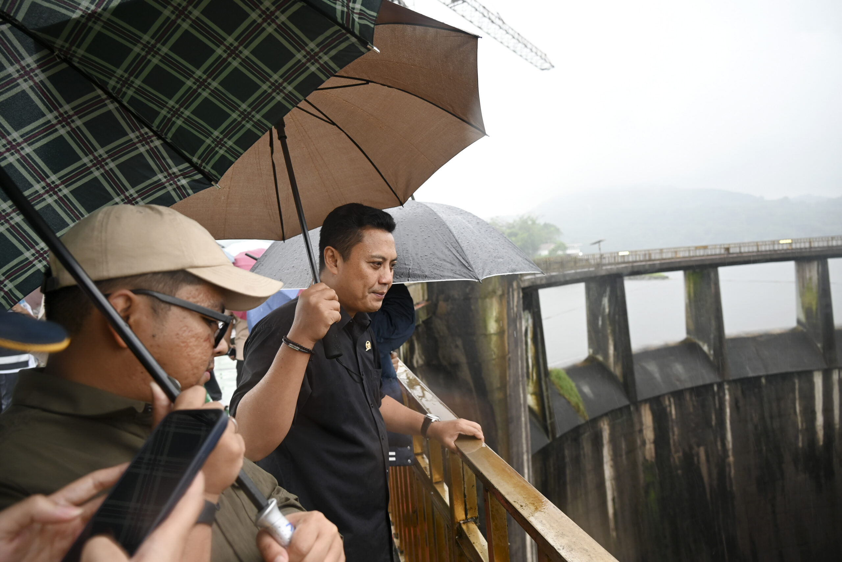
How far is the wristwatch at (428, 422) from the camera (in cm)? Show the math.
Edge pixels: (438, 416), (422, 437)
Physical span: about 6.5 cm
Span in the image = sqrt((438 - 422)^2 + (437 - 416)^2) = 26 px
Focal length: about 560 px
Distance = focal length * physical span / span in the image = 560 * 6.5 / 26 = 140.0 cm
